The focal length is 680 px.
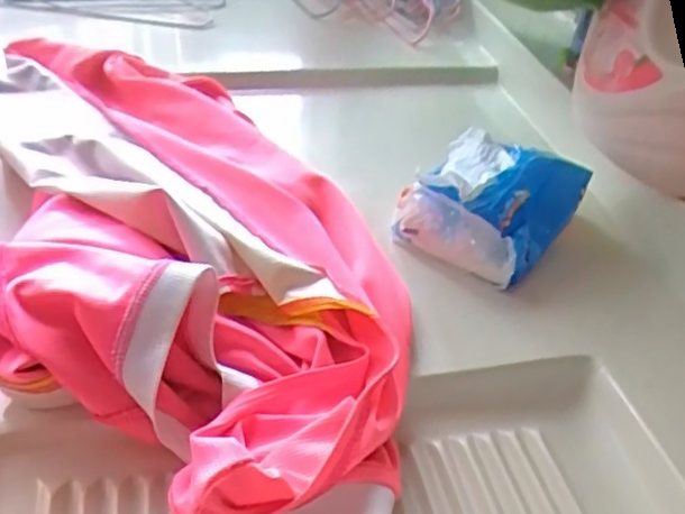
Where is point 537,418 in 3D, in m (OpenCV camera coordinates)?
(0.120, 0.099, 0.416)

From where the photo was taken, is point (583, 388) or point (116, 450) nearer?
point (116, 450)

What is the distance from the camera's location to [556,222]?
1.622 feet

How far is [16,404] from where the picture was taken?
0.367 m

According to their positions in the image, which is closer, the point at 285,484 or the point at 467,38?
the point at 285,484

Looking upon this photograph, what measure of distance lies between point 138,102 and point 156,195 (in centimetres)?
21.5

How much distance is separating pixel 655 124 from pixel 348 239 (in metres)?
0.237

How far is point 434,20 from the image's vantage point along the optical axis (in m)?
0.779

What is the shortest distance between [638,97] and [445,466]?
30.1cm

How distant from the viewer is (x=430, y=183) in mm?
482

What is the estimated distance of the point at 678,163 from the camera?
1.623 ft

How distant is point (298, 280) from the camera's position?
41.8 cm

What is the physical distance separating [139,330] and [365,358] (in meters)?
0.121

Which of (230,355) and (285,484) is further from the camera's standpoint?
(230,355)

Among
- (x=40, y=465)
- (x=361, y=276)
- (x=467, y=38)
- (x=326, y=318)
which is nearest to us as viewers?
(x=40, y=465)

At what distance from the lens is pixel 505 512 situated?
1.209 feet

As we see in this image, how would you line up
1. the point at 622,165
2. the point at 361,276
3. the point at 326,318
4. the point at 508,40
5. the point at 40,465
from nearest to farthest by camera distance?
the point at 40,465, the point at 326,318, the point at 361,276, the point at 622,165, the point at 508,40

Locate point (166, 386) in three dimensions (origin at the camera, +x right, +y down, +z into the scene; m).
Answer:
(-0.093, 0.069, 0.358)

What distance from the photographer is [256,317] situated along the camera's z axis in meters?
0.420

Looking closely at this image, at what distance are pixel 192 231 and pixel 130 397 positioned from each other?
4.54 inches

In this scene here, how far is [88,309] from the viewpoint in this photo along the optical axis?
0.345 meters

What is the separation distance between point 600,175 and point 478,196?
133 mm

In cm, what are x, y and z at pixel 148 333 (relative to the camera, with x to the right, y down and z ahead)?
(-9.8, 3.9, 34.1)
